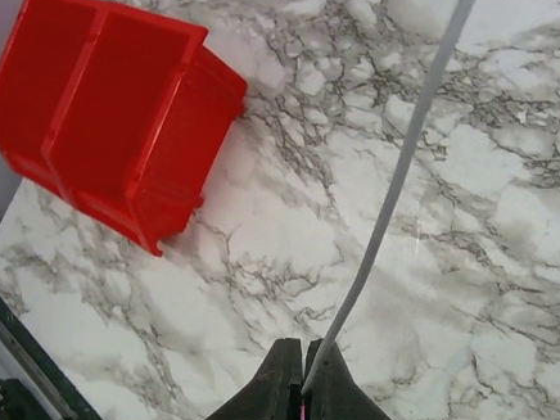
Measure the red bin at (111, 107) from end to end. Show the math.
Actual size ≈ 18.3 cm
Endpoints: (66, 200), (151, 15)
Apparent size = sqrt((151 - 66)^2 + (200 - 15)^2) = 204 px
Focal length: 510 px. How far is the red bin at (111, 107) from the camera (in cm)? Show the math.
Depth = focal length * actual size / apparent size = 510 * 18.3 / 204 = 45.8 cm
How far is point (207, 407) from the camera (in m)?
0.420
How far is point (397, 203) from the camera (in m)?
0.370
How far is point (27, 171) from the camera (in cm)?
51.3
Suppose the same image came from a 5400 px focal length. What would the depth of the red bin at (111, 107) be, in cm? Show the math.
Depth = focal length * actual size / apparent size = 5400 * 18.3 / 204 = 484.4 cm
